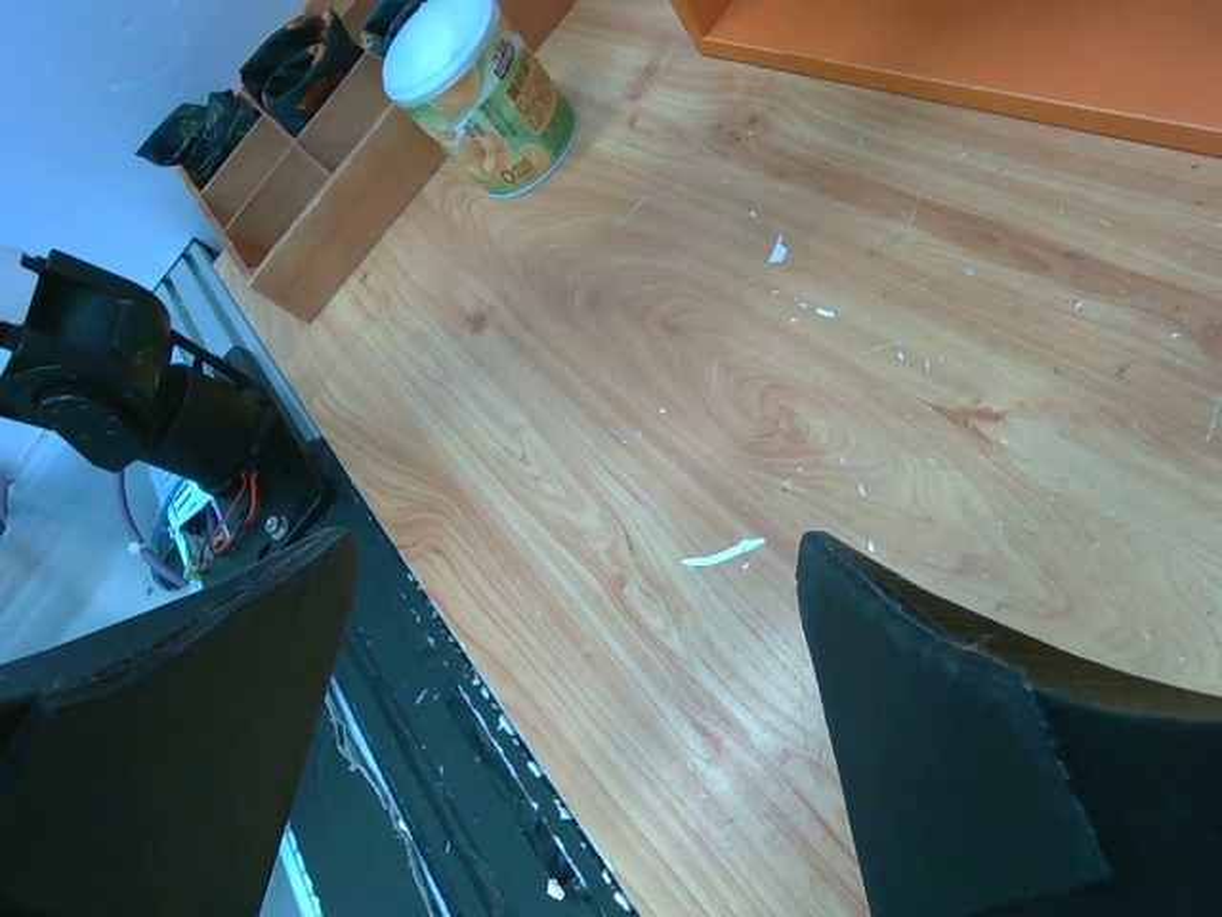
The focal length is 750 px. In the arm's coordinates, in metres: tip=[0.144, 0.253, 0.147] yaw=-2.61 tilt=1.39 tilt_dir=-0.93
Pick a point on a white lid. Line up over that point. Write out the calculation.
White lid: pixel (440, 42)
Where the gripper would land: (790, 674)
Offset right in the image ≈ -0.119 m
Offset up in the image ≈ 0.313 m
Image right, in the arm's axes = (cos(yaw), sin(yaw)) = (cos(-2.61), sin(-2.61)) = (-0.862, -0.507)
Image up, in the arm's axes = (-sin(yaw), cos(yaw)) = (0.507, -0.862)
Move = offset right × image right + offset up × image up = -0.119 × (-0.862, -0.507) + 0.313 × (0.507, -0.862) = (0.261, -0.209) m
Goal = tip + move = (0.144, 0.253) + (0.261, -0.209) = (0.405, 0.044) m
Distance to move = √(0.261² + (-0.209)²) = 0.334 m
Lined up before moving (within 0.02 m)? 0.334 ≥ 0.02, so no
